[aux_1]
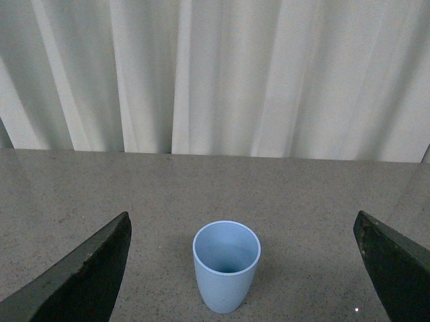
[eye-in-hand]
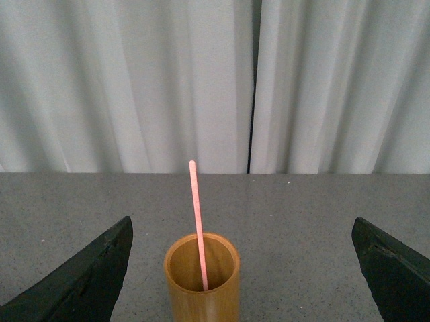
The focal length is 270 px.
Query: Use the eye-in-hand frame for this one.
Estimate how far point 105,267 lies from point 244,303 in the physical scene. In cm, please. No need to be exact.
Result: 34
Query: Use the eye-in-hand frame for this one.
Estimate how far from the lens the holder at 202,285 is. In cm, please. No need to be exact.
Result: 34
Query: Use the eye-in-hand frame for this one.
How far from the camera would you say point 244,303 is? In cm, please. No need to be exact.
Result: 37
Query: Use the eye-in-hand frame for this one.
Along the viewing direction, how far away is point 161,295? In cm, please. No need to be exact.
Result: 39
